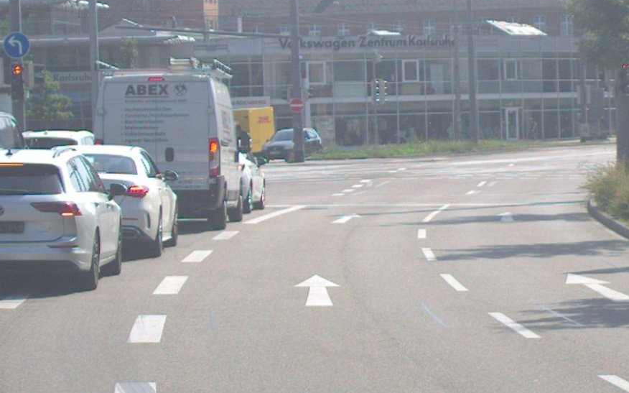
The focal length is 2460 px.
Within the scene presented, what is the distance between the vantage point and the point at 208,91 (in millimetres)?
39188

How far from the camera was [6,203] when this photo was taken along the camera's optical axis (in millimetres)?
24358

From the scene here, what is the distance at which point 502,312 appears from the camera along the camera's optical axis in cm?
2149

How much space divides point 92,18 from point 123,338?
1465 inches

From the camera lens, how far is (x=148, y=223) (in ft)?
101

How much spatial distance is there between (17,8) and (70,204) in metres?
31.6

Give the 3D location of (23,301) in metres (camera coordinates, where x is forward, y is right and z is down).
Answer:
(23.40, -2.75, 0.98)

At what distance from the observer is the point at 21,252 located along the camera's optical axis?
79.8 ft

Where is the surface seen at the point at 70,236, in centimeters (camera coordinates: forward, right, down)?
(2445, -242, 39)

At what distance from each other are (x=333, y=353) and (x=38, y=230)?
739 cm

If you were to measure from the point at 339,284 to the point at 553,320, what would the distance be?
5.53 m

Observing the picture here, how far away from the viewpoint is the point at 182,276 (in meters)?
27.0

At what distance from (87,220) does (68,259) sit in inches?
16.9

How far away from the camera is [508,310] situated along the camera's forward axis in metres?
21.8

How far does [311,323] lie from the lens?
2045cm

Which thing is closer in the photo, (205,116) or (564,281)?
(564,281)

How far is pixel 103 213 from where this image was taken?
24633 millimetres

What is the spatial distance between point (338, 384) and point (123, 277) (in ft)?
38.4

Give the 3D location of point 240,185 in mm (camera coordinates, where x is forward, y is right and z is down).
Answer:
(39190, -1180, -179)
